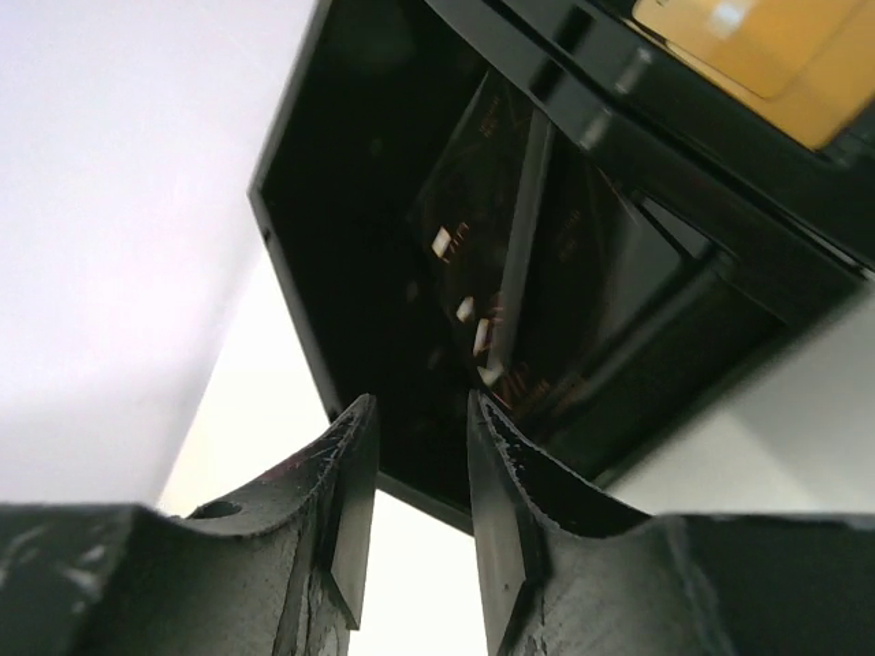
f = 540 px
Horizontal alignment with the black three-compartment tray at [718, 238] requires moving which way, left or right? right
